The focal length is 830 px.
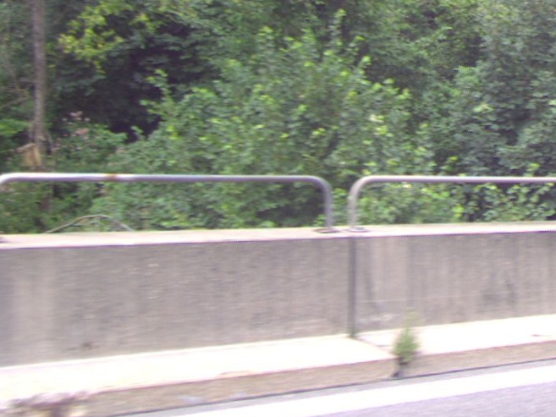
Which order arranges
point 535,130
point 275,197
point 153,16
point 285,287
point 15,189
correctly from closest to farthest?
point 285,287, point 275,197, point 535,130, point 15,189, point 153,16

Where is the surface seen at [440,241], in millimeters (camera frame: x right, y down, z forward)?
(1256, 245, 6340)

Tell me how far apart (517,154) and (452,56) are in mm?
5673

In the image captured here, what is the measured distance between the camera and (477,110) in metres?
12.9

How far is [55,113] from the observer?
16.9 meters

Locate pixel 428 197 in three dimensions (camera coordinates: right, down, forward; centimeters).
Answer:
(188, -13, 1020)

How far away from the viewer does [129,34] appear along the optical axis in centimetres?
1684

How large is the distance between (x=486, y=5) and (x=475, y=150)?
232cm

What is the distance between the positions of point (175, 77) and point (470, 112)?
6880mm

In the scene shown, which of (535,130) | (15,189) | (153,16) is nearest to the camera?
(535,130)

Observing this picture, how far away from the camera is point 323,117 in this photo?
11.0 metres

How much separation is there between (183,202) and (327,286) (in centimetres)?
570

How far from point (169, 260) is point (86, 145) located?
10176 millimetres

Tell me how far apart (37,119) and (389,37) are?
620 cm

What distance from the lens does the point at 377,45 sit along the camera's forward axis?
564 inches

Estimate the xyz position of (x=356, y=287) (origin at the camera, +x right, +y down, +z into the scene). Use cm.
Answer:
(60, 56, 616)

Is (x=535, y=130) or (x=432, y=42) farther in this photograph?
(x=432, y=42)

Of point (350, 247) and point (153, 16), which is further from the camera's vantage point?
point (153, 16)

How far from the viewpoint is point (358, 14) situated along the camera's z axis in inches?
569

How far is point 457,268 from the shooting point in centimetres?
641

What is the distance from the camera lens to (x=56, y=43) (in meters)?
16.1

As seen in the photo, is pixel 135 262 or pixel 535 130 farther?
pixel 535 130

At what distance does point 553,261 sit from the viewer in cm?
684
